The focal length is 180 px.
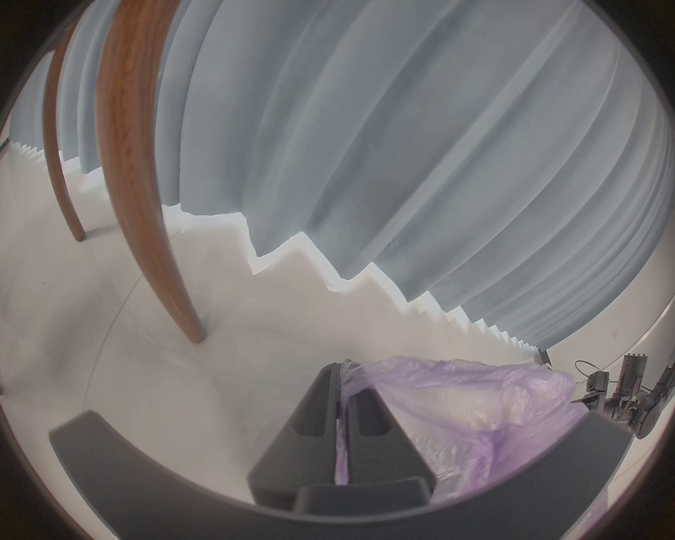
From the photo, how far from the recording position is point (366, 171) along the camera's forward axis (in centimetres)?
29.6

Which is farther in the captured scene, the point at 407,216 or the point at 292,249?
the point at 292,249

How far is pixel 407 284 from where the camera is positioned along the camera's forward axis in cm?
46.4

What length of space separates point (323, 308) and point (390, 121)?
14.34 inches

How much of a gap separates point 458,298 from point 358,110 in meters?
0.541

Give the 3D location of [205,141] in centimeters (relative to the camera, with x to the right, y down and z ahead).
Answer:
(-19.9, -19.5, 20.1)

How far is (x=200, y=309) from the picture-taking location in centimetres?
24.8

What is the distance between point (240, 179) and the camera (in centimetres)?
30.6

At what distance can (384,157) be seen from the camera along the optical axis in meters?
0.270

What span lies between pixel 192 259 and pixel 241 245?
0.340 ft

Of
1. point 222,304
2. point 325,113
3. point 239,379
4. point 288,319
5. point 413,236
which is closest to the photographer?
point 325,113

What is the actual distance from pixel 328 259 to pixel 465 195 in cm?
32.9

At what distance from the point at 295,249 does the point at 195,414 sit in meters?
0.366

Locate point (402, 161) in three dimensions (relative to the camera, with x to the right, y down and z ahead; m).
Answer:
(0.103, -0.173, 0.256)

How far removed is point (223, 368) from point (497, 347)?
110.2 cm

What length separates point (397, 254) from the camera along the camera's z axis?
455mm

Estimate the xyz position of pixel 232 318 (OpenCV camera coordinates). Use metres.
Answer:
(-0.171, 0.078, 0.269)

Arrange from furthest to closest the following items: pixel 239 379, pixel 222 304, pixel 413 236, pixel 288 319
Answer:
pixel 413 236
pixel 288 319
pixel 222 304
pixel 239 379

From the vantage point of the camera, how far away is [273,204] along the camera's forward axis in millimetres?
257

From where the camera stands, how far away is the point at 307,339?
0.312 m

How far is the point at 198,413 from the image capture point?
164 mm

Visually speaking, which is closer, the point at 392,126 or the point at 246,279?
the point at 392,126

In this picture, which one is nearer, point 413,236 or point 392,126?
point 392,126
